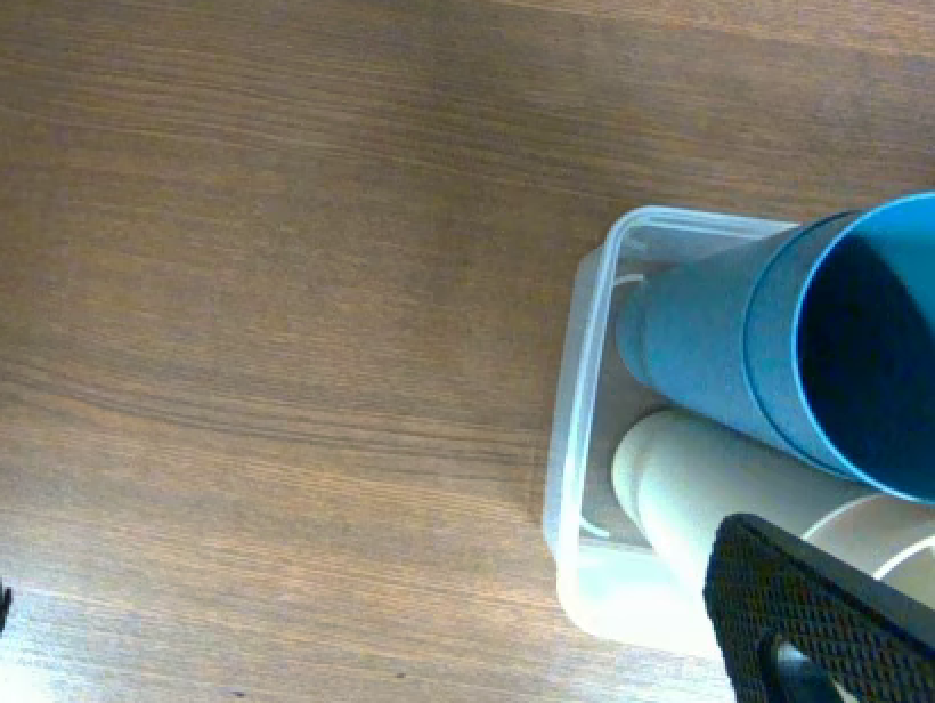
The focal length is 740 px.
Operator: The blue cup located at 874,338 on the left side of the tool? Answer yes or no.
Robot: No
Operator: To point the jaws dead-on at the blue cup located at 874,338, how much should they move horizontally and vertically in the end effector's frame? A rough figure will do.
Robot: Right by 8 in, down by 3 in
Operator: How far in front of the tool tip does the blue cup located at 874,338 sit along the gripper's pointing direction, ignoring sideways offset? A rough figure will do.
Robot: 7 in
